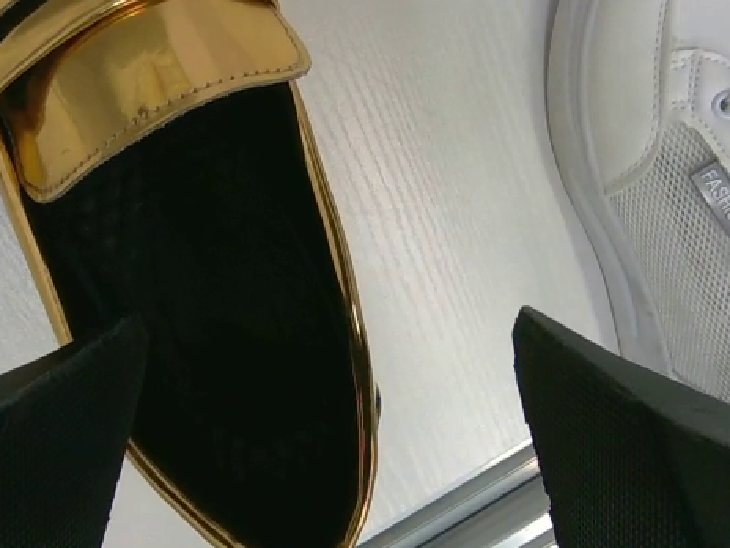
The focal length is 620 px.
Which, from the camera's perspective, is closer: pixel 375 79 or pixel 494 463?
pixel 375 79

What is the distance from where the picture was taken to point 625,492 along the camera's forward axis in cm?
9.4

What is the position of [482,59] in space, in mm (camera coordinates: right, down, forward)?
(44, -82, 233)

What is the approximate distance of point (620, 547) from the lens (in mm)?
96

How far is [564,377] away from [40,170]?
0.390ft

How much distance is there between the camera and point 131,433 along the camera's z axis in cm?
14.2

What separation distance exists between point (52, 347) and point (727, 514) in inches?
8.27

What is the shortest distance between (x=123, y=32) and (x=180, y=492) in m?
0.104

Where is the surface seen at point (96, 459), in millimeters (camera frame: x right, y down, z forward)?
(-52, 36, 117)

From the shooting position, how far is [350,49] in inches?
8.57

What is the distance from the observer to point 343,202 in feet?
0.763

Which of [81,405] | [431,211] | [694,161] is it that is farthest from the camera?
[431,211]

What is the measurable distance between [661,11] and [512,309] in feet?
0.410

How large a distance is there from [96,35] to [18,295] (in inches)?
4.63

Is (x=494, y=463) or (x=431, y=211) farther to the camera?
(x=494, y=463)

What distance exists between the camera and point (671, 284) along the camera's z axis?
23.7cm

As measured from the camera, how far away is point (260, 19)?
134 millimetres

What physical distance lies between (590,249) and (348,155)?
0.116m

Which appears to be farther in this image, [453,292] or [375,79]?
[453,292]

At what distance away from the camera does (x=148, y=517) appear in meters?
0.244

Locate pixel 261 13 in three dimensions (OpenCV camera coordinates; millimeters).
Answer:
(-23, -59, 136)

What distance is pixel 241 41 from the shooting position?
12.9cm

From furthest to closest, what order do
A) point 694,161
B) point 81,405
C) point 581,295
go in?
1. point 581,295
2. point 694,161
3. point 81,405
